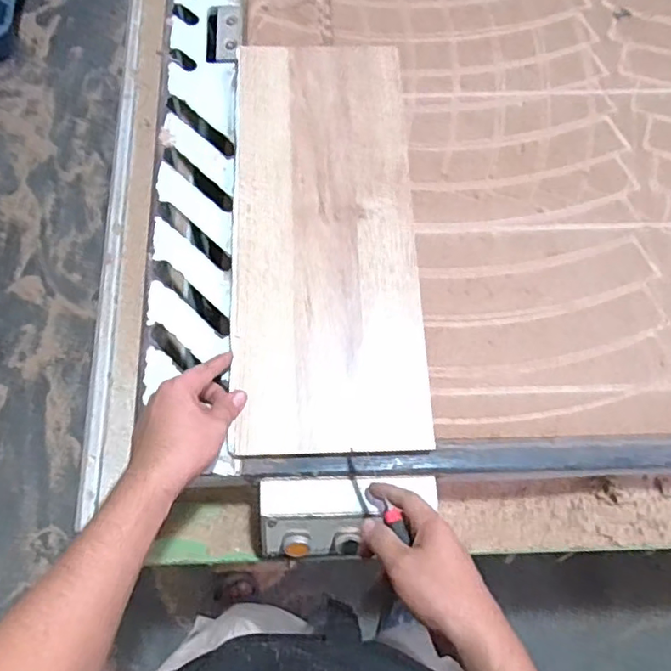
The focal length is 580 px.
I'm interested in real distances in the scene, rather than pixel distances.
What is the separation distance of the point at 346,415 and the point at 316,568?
3.071ft

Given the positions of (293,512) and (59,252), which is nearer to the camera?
(293,512)

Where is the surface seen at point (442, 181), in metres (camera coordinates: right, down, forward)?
(0.127, -0.185, 0.701)

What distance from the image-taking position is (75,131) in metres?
1.752

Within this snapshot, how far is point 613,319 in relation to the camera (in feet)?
2.135

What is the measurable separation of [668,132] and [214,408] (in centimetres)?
64.8

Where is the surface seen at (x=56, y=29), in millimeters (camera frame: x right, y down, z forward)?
(-920, -1009, 1880)

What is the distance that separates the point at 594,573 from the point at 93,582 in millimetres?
1261

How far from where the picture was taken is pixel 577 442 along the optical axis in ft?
1.996

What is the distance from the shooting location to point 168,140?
2.388ft

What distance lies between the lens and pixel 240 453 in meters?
0.588

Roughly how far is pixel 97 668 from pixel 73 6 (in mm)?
2120

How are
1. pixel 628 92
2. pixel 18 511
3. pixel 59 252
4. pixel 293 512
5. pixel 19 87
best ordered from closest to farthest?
pixel 293 512 < pixel 628 92 < pixel 18 511 < pixel 59 252 < pixel 19 87

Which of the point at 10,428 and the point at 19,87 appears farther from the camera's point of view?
the point at 19,87

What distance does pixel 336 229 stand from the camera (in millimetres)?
678

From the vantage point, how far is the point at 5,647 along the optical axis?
0.357 m

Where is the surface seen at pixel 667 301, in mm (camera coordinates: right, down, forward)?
(371, -37, 663)

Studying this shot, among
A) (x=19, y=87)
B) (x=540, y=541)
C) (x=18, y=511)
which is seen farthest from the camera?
(x=19, y=87)

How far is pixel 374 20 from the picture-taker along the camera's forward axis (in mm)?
783

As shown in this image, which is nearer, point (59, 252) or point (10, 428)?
point (10, 428)

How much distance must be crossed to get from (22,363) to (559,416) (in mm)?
1400

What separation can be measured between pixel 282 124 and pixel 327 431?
0.387 meters

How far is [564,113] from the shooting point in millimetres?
744
